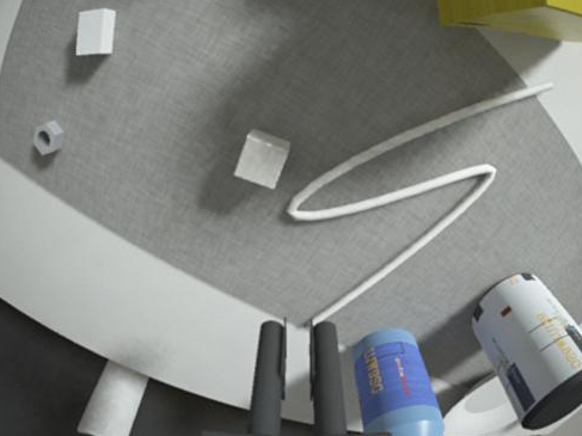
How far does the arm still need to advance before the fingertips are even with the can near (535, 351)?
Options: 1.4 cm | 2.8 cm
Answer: 1.4 cm
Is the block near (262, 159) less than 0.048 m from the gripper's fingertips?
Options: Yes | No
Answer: No
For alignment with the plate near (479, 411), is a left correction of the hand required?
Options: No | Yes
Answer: No
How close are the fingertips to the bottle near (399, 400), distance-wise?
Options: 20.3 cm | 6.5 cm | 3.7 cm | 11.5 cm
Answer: 11.5 cm
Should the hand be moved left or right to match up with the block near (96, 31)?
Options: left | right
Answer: left
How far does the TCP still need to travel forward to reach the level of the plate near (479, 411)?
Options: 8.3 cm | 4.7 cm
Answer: 8.3 cm
